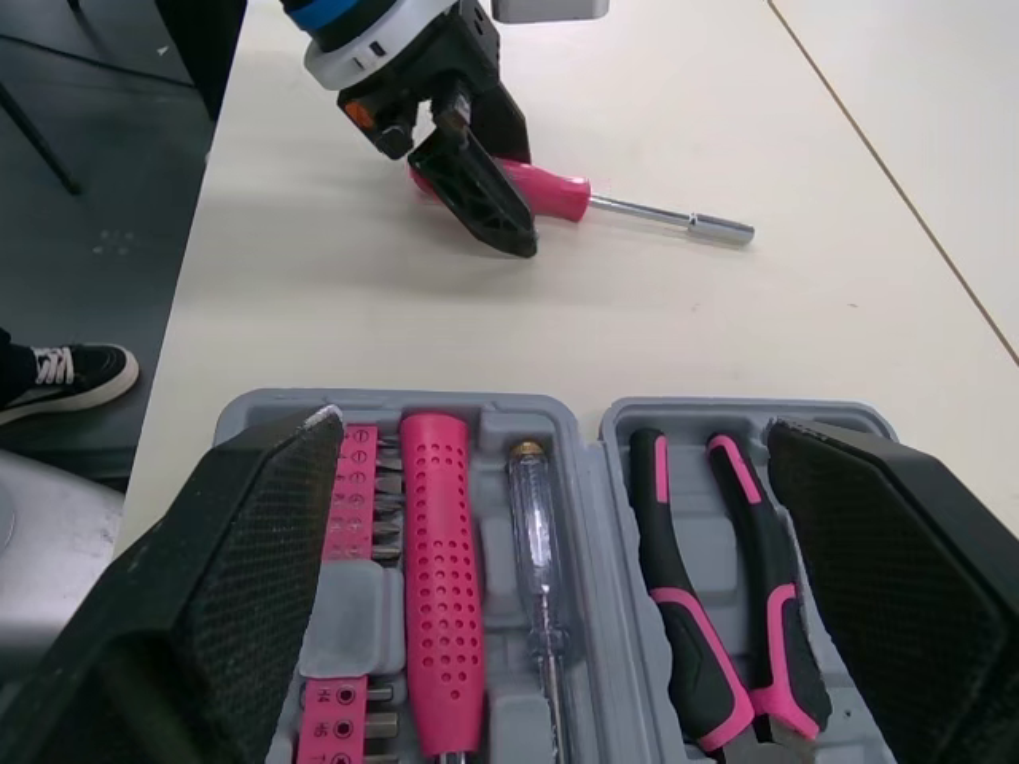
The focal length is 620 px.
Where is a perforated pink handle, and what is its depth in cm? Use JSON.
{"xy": [438, 573], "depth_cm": 18.2}
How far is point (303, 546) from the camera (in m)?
0.083
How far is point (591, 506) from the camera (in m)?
0.199
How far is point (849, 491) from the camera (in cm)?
7.7
